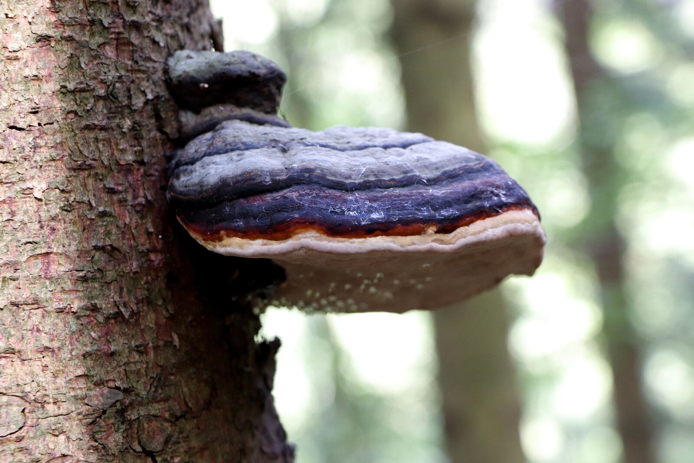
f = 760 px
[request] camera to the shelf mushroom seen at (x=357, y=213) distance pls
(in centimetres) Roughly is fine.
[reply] 30 centimetres.
